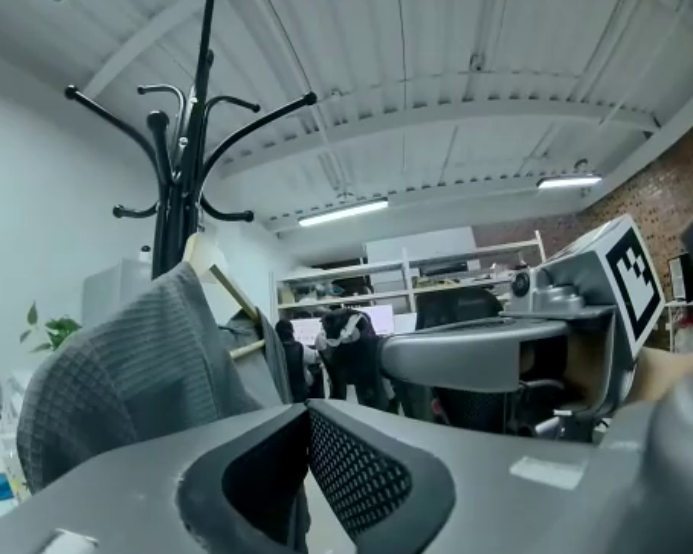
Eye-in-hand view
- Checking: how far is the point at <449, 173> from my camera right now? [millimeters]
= 2897
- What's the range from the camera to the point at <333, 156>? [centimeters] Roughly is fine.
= 229
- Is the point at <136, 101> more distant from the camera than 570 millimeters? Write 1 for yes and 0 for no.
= 1
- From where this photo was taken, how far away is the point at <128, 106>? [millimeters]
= 1031
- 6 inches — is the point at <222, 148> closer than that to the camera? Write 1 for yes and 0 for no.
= 0
